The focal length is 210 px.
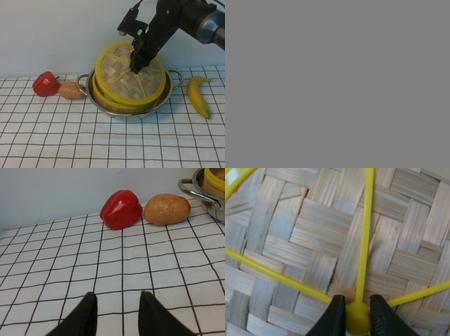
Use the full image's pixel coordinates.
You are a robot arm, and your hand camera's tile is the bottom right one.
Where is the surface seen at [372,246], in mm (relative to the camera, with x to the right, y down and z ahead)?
(19, -3, 117)

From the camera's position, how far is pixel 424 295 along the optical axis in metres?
0.117

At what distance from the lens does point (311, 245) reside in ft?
0.390

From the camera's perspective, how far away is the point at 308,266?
0.119 meters

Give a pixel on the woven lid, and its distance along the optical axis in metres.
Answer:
(313, 238), 0.119 metres

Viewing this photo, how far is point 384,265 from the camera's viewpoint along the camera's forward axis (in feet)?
0.383

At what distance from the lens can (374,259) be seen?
0.117 meters

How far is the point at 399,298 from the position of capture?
117 millimetres

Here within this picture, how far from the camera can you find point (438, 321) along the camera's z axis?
0.117 m

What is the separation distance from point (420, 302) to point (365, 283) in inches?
1.29

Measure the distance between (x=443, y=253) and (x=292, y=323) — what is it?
93 mm

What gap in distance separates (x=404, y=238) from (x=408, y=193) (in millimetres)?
25

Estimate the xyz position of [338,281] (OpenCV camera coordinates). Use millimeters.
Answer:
(1, 17, 118)

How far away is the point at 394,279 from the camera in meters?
0.117

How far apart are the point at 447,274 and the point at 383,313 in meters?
0.050
